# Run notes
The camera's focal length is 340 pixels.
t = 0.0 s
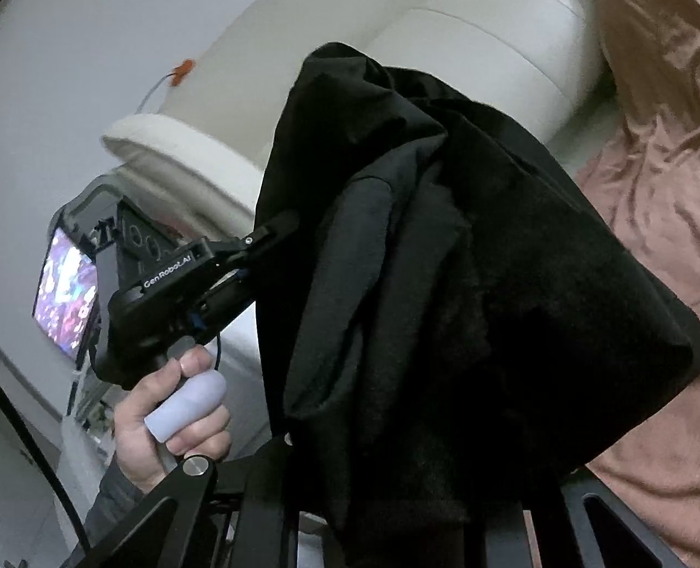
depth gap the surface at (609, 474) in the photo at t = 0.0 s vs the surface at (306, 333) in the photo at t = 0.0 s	6.0 cm
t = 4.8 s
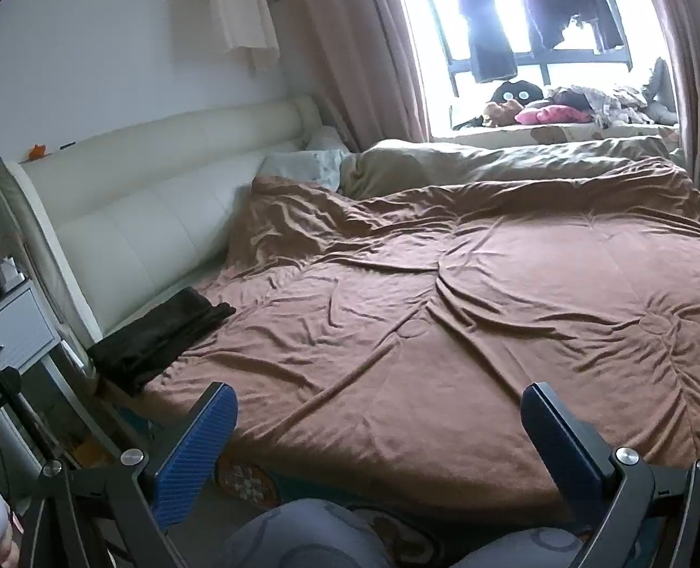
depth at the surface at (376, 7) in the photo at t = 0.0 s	46.9 cm
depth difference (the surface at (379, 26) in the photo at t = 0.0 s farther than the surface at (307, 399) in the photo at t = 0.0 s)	39.9 cm
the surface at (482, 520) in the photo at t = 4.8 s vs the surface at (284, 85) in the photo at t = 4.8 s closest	the surface at (482, 520) in the photo at t = 4.8 s
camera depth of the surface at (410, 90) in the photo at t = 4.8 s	155.3 cm
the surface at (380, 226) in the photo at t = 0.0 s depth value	8.2 cm
